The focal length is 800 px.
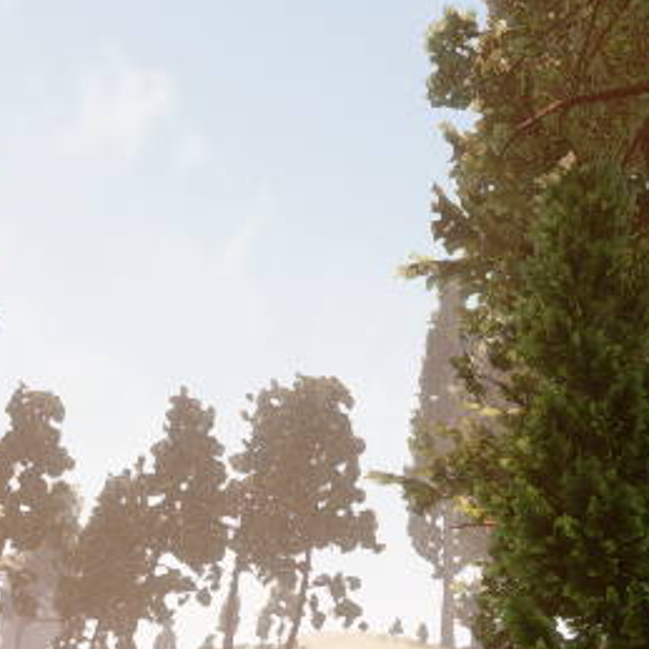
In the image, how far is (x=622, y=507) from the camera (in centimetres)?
1798

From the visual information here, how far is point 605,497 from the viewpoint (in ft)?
59.4

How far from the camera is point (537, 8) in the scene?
35.9m

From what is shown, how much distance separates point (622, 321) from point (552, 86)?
25.1 metres

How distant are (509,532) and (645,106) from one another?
21585 millimetres

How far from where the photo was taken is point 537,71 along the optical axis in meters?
37.6

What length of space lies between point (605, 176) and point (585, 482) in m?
11.4

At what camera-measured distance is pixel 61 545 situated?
69.9 meters

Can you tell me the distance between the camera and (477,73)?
118ft

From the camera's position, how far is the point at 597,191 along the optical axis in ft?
80.0

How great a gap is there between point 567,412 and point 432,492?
2038 cm

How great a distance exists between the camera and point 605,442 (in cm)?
2112

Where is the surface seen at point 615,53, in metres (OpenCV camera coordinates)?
(13.52, -12.18, 37.95)

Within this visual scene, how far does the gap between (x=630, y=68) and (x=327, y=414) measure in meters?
48.0

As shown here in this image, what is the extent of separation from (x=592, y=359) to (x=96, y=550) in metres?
60.9

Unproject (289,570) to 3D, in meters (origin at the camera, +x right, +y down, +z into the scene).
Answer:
(-3.23, 24.20, 75.88)

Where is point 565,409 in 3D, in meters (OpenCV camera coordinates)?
(6.13, 2.25, 19.85)

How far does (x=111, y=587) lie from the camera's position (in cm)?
7016
